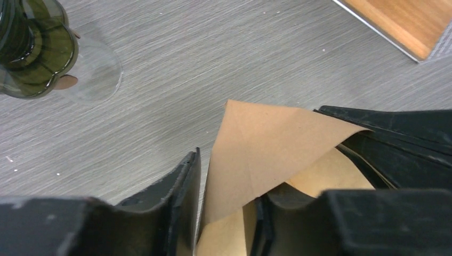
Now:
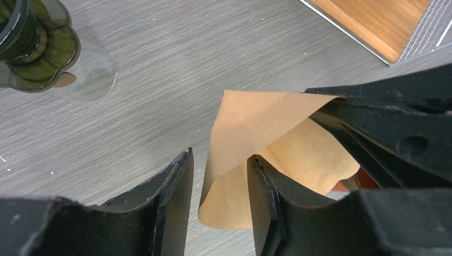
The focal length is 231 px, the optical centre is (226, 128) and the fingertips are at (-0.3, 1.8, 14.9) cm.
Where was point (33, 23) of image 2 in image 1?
[24, 23]
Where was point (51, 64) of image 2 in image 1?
[47, 69]
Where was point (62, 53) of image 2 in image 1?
[60, 55]
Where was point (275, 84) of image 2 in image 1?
[290, 83]
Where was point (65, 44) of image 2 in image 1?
[63, 45]
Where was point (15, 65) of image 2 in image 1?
[11, 69]
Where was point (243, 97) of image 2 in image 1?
[247, 111]
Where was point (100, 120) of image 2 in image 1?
[105, 120]
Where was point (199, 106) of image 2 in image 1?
[207, 107]
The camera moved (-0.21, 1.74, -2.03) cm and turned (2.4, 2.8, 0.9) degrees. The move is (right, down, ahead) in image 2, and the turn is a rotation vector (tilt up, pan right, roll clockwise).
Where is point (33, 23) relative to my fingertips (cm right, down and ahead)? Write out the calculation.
Same point in image 1: (24, 23)
Lens distortion: small
Corrected for the turn = (24, 23) rotated by (-2.4, -2.8, -0.9) degrees = (6, 33)
Parallax in x = 6 - 33 = -27 px
Pixels from centre = 6 - 226 = -220 px
Depth = (focal length × move right - pixels from centre × move ahead) / parallax = (231 × (-0.21) - (-220) × (-2.03)) / (-27) = (-48.51 - 446.6) / (-27) = -495.11 / (-27) = 18.3 cm
Right of the camera ≈ -15.4 cm
Down from the camera ≈ -8.5 cm
From the fingertips = (right, down, depth) - fingertips = (-15.4, -8.5, 18.3) - (-0.3, 1.8, 14.9) = (-15.1, -10.3, 3.4) cm
Between the fingers? no
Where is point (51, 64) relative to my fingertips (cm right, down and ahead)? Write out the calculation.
Same point in image 1: (47, 69)
Lens distortion: small
Corrected for the turn = (47, 69) rotated by (-2.4, -2.8, -0.9) degrees = (29, 80)
Parallax in x = 29 - 51 = -22 px
Pixels from centre = 29 - 226 = -197 px
Depth = (focal length × move right - pixels from centre × move ahead) / parallax = (231 × (-0.21) - (-197) × (-2.03)) / (-22) = (-48.51 - 399.91) / (-22) = -448.42 / (-22) = 20.4 cm
Right of the camera ≈ -15.6 cm
Down from the camera ≈ -5.7 cm
From the fingertips = (right, down, depth) - fingertips = (-15.6, -5.7, 20.4) - (-0.3, 1.8, 14.9) = (-15.3, -7.5, 5.5) cm
Between the fingers? no
